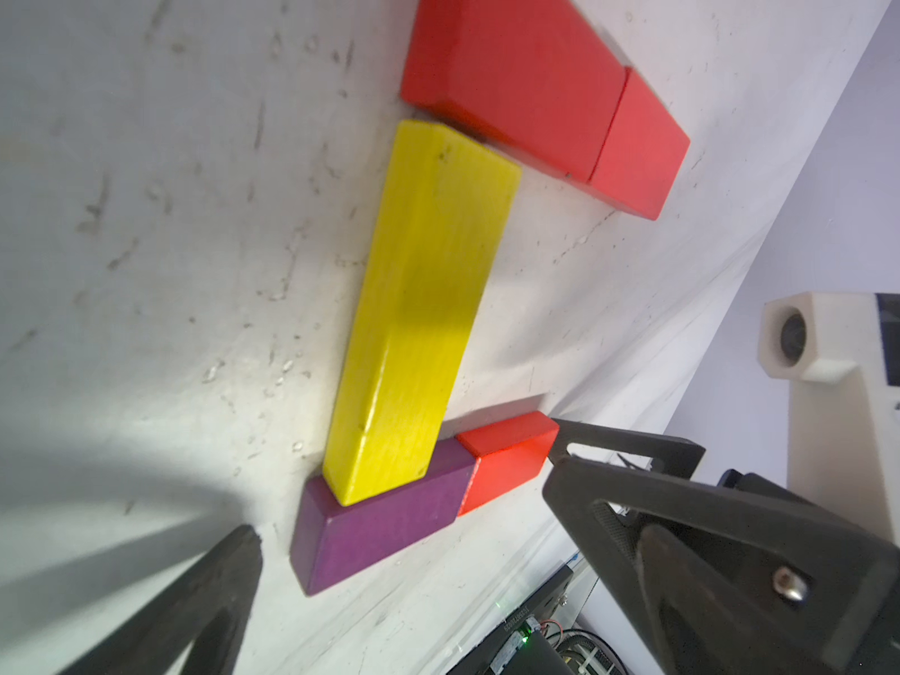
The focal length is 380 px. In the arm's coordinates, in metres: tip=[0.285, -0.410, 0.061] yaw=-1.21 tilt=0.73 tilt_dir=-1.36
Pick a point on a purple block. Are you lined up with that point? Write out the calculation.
Purple block: at (344, 538)
Going straight down, the gripper lands at: (397, 480)
Offset right in the image ≈ -0.018 m
Offset up in the image ≈ -0.009 m
Image right, in the arm's axes = (cos(yaw), sin(yaw)) = (cos(-1.21), sin(-1.21)) = (0.353, -0.936)
Image up, in the arm's axes = (-sin(yaw), cos(yaw)) = (0.936, 0.353)
Move = offset right * image right + offset up * image up = -0.018 * (0.353, -0.936) + (-0.009) * (0.936, 0.353) = (-0.015, 0.014) m
Target = tip + move = (0.285, -0.410) + (-0.015, 0.014) = (0.270, -0.396) m
Length of the move = sqrt((-0.015)^2 + 0.014^2) = 0.021 m
Lined up (within 0.02 m)? 0.021 >= 0.02, so no
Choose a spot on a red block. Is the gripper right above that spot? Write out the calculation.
Red block: at (509, 446)
Going straight down, the gripper lands at: (397, 480)
Offset right in the image ≈ 0.052 m
Offset up in the image ≈ -0.025 m (measured in the arm's xy plane; from this camera angle, the point appears above the landing spot)
Image right, in the arm's axes = (cos(yaw), sin(yaw)) = (cos(-1.21), sin(-1.21)) = (0.353, -0.936)
Image up, in the arm's axes = (-sin(yaw), cos(yaw)) = (0.936, 0.353)
Move = offset right * image right + offset up * image up = 0.052 * (0.353, -0.936) + (-0.025) * (0.936, 0.353) = (-0.005, -0.057) m
Target = tip + move = (0.285, -0.410) + (-0.005, -0.057) = (0.280, -0.467) m
Length of the move = sqrt((-0.005)^2 + (-0.057)^2) = 0.057 m
Lined up (within 0.02 m)? 0.057 >= 0.02, so no
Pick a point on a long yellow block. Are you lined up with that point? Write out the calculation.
Long yellow block: at (453, 184)
Going straight down, the gripper lands at: (397, 480)
Offset right in the image ≈ 0.020 m
Offset up in the image ≈ 0.075 m
Image right, in the arm's axes = (cos(yaw), sin(yaw)) = (cos(-1.21), sin(-1.21)) = (0.353, -0.936)
Image up, in the arm's axes = (-sin(yaw), cos(yaw)) = (0.936, 0.353)
Move = offset right * image right + offset up * image up = 0.020 * (0.353, -0.936) + 0.075 * (0.936, 0.353) = (0.077, 0.008) m
Target = tip + move = (0.285, -0.410) + (0.077, 0.008) = (0.362, -0.402) m
Length of the move = sqrt(0.077^2 + 0.008^2) = 0.077 m
Lined up (within 0.02 m)? 0.077 >= 0.02, so no
